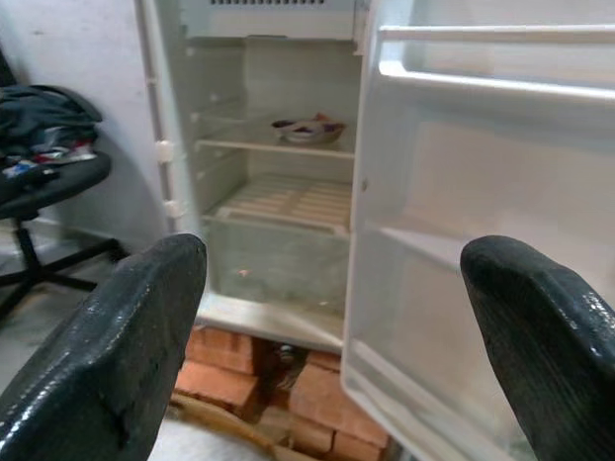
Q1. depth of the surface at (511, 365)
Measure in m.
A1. 0.08 m, roughly.

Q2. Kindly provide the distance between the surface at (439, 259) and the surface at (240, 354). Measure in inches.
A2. Roughly 26 in in a straight line.

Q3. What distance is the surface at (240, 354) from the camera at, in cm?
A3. Close to 99 cm.

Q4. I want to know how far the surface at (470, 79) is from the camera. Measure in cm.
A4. The camera is 39 cm from the surface at (470, 79).

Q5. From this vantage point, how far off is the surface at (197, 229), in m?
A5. 0.91 m or so.

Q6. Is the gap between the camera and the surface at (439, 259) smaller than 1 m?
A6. Yes.

